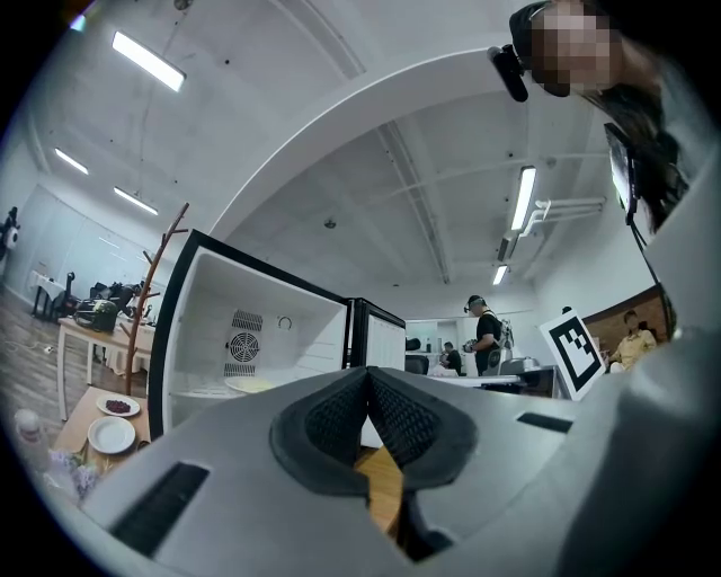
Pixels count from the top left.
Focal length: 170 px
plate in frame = Yes.
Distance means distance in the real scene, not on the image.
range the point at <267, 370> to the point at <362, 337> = 0.3 meters.
